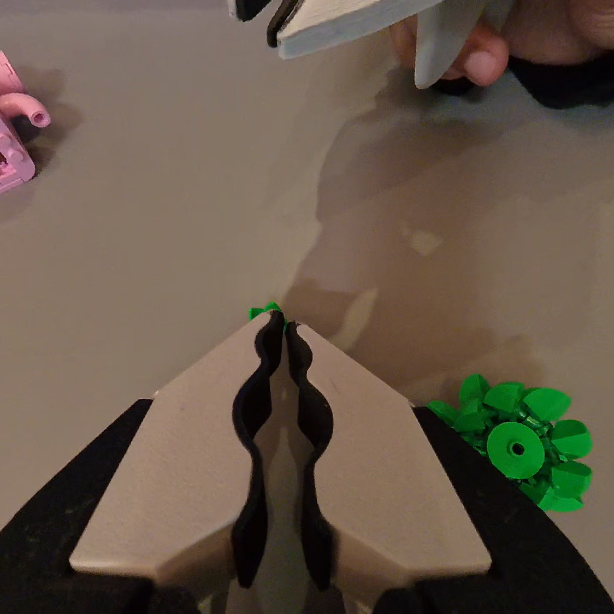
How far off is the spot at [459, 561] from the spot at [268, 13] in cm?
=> 26.1 cm
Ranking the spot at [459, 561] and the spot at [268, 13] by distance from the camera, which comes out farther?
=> the spot at [268, 13]
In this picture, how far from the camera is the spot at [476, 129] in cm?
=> 21.6 cm
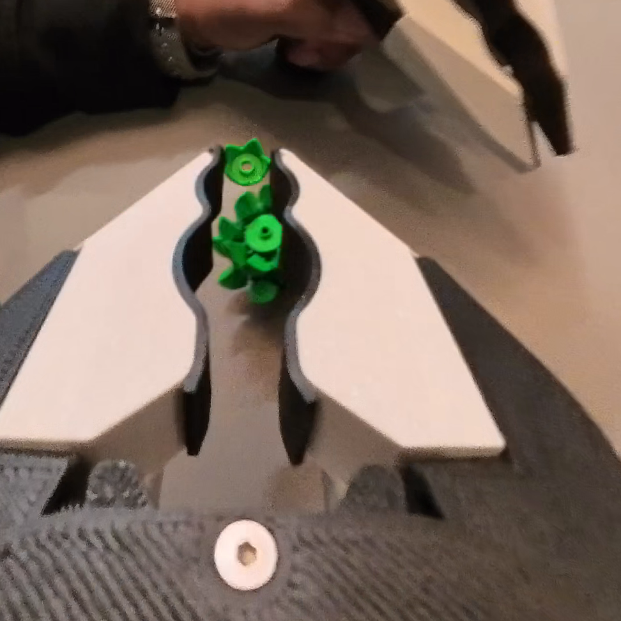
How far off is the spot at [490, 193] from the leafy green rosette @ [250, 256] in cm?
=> 10.7 cm
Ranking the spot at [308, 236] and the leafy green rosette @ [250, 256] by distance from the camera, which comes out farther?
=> the leafy green rosette @ [250, 256]
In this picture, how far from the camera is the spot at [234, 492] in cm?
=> 19.2 cm
